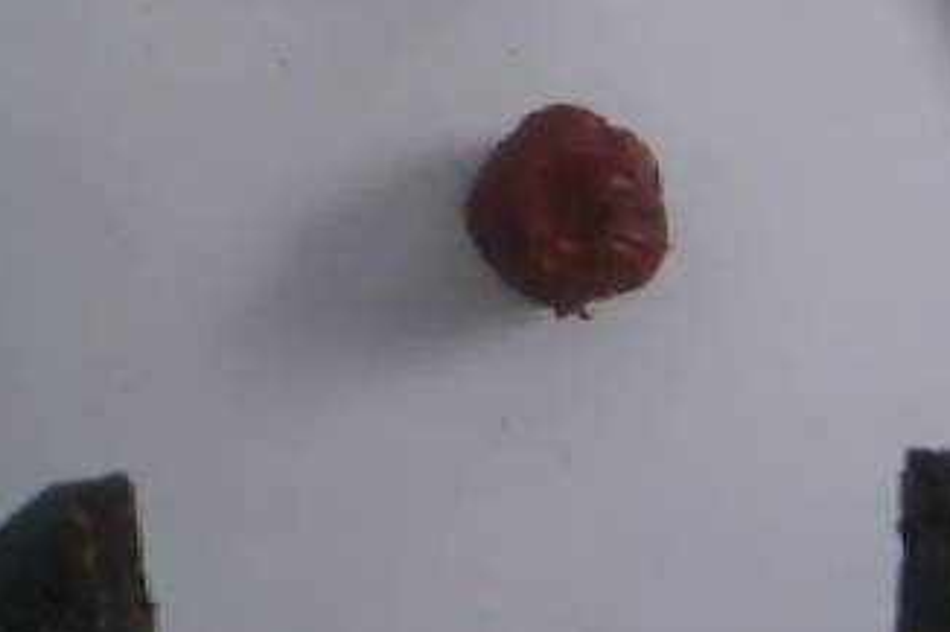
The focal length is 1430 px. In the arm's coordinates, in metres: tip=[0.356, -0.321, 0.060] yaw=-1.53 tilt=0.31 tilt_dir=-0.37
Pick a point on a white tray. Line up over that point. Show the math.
White tray: pixel (77, 173)
Where the gripper would land: (437, 376)
Error right in the picture: about -0.048 m
Error up in the picture: about 0.028 m
Picture right, in the arm's axes = (cos(yaw), sin(yaw)) = (cos(-1.53), sin(-1.53)) = (0.041, -0.999)
Picture up, in the arm's axes = (-sin(yaw), cos(yaw)) = (0.999, 0.041)
Move = error right * picture right + error up * picture up = -0.048 * (0.041, -0.999) + 0.028 * (0.999, 0.041) = (0.026, 0.049) m
New position = tip + move = (0.356, -0.321) + (0.026, 0.049) = (0.382, -0.272) m
Length of the move = sqrt(0.026^2 + 0.049^2) = 0.055 m
Lined up before the move (within 0.02 m)? 0.055 >= 0.02, so no
